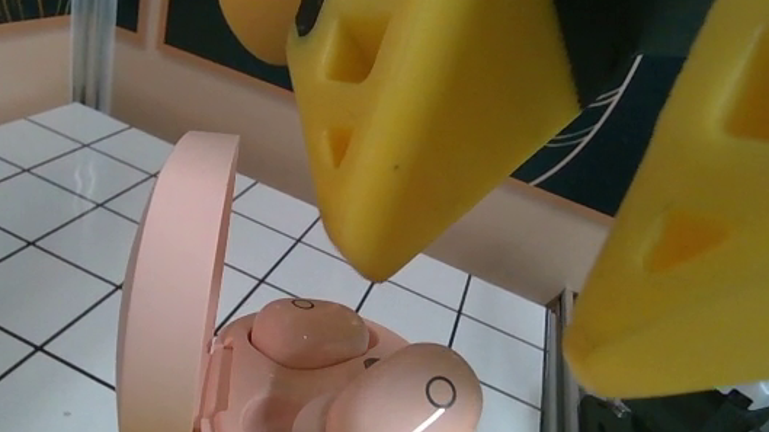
If you use the seated pink earbud at column 303, row 333 as a reference, is the lid at column 179, row 246 on the left or the right in the photo? Answer in JSON.
=> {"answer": "left"}
Compared with the seated pink earbud at column 303, row 333, is the lid at column 179, row 246 down or up in the picture? Answer in JSON.
=> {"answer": "up"}
